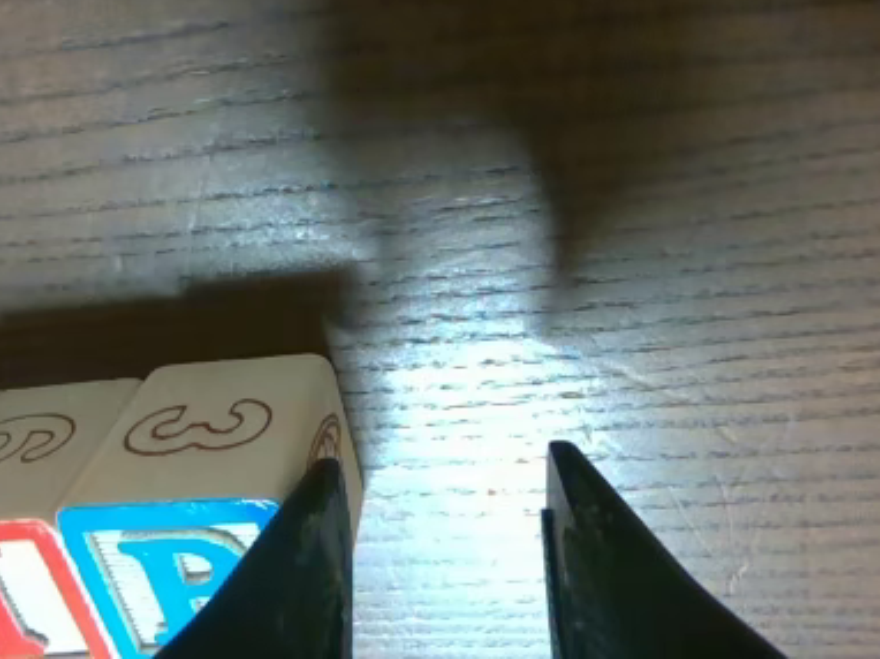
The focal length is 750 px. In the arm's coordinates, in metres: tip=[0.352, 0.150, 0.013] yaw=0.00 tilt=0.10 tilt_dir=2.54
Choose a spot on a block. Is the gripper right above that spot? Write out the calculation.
Block: at (229, 425)
Spot straight below the gripper: (435, 408)
Gap right in the image ≈ -0.026 m
Gap up in the image ≈ 0.008 m (as if seen from straight overhead; perspective puts the point's pixel below the landing spot)
Image right, in the arm's axes = (cos(yaw), sin(yaw)) = (cos(0.00), sin(0.00)) = (1.000, 0.000)
Image up, in the arm's axes = (-sin(yaw), cos(yaw)) = (0.000, 1.000)
Move = gap right × image right + gap up × image up = -0.026 × (1.000, 0.000) + 0.008 × (0.000, 1.000) = (-0.026, 0.008) m
New position = tip + move = (0.352, 0.150) + (-0.026, 0.008) = (0.326, 0.158) m
Length of the move = √((-0.026)² + 0.008²) = 0.027 m
Lined up (within 0.02 m)? 0.027 ≥ 0.02, so no
